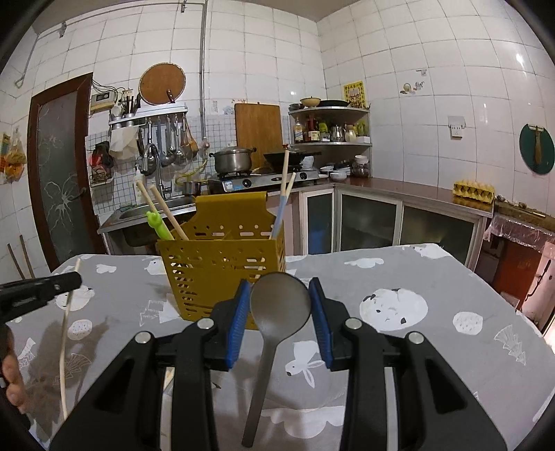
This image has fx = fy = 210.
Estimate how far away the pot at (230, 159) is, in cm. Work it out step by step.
Physical size ≈ 16.3 cm
Opposite edges: (232, 146), (234, 172)
Size in pixels = √((234 − 232)² + (172 − 146)²) = 26 px
Depth = focal length × physical size / size in pixels = 210 × 16.3 / 26 = 131.7 cm
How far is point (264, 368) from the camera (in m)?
0.096
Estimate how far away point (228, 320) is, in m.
0.080
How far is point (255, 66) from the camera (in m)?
1.513
